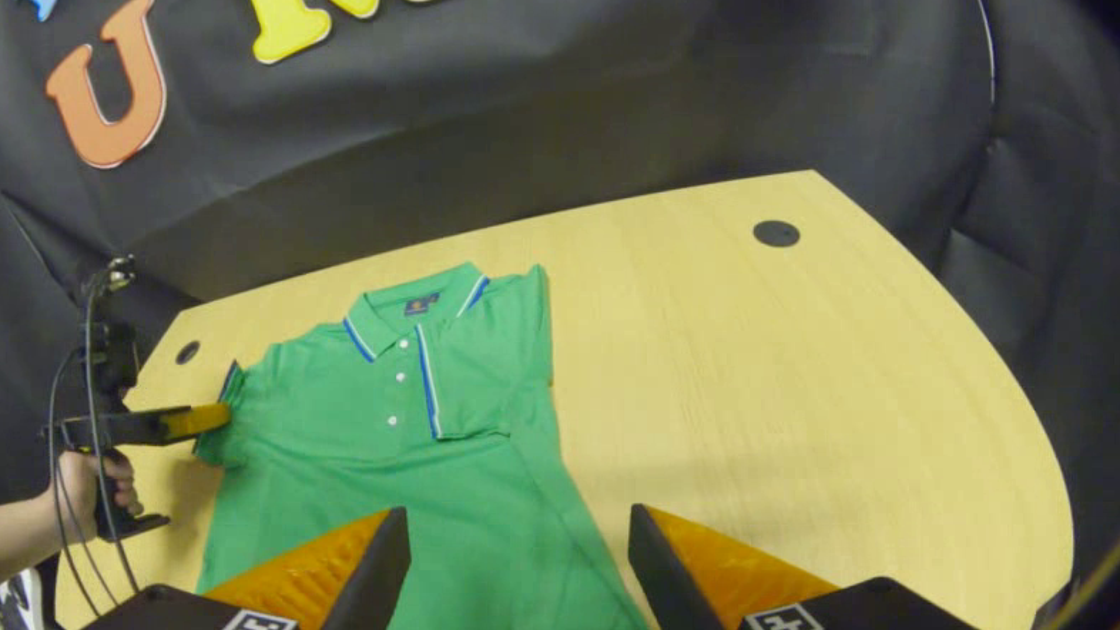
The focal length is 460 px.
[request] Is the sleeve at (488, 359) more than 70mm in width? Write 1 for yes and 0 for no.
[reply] 1
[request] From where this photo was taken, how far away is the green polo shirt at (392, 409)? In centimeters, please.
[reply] 40.2cm.
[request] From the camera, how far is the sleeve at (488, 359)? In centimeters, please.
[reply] 42.1cm.
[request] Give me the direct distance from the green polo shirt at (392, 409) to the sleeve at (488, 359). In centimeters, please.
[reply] 10.3cm.
